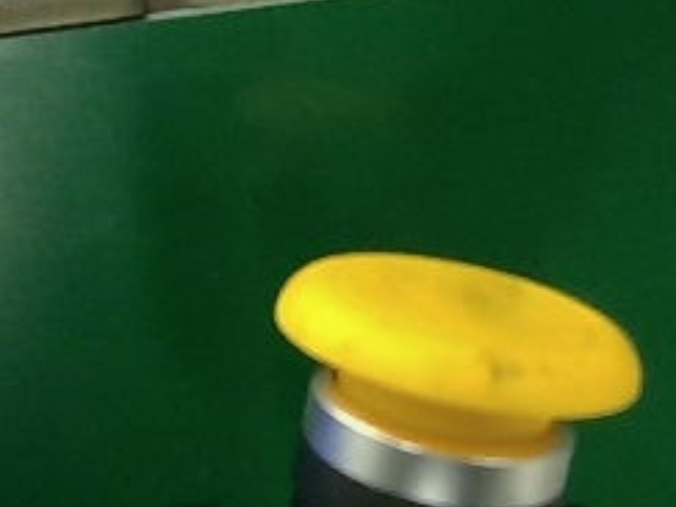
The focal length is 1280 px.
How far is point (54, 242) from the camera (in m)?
0.202
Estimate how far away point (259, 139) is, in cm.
20.3
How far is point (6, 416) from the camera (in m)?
0.204
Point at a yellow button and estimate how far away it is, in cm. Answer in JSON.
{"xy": [464, 358], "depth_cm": 13.5}
